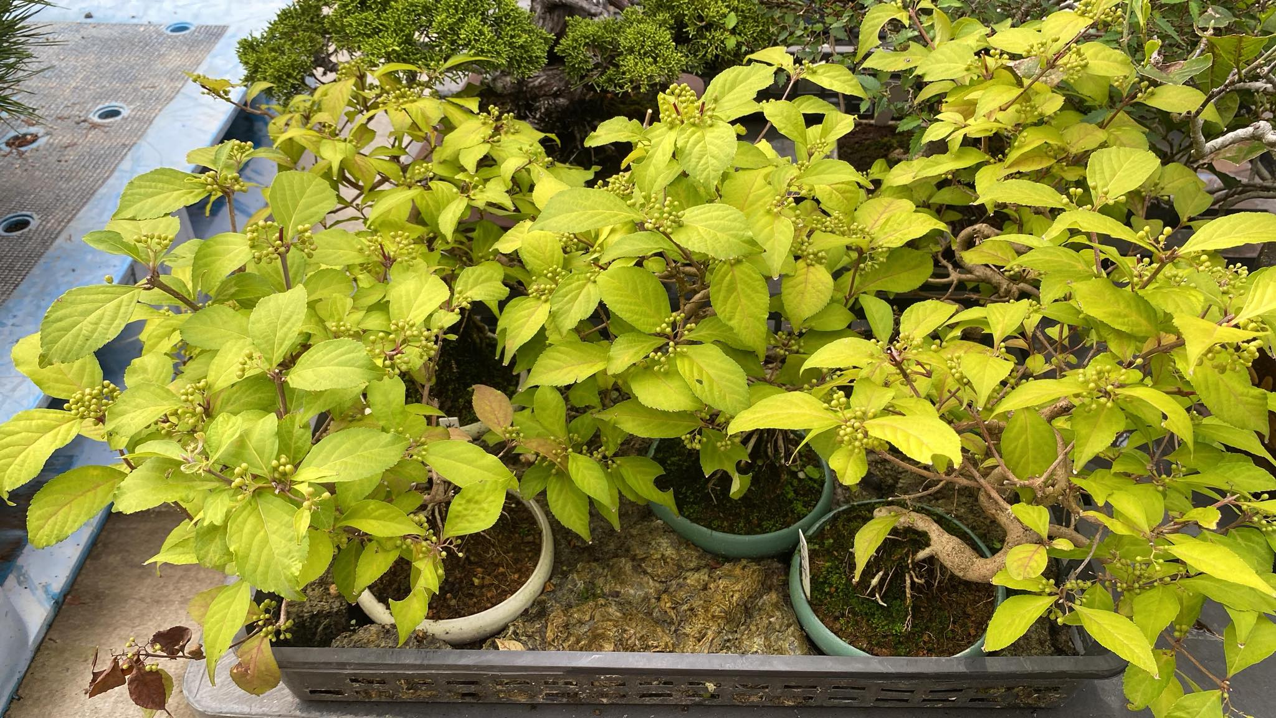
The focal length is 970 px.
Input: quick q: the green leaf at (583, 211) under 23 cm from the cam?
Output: No
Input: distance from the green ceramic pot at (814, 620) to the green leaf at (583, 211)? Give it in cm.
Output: Approx. 30.5 cm
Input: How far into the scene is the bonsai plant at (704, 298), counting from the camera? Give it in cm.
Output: Approx. 56.8 cm
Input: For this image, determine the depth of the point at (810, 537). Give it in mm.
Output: Approx. 668 mm
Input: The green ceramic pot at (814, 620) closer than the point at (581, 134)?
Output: Yes
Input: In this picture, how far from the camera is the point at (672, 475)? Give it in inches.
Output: Approx. 27.8 in
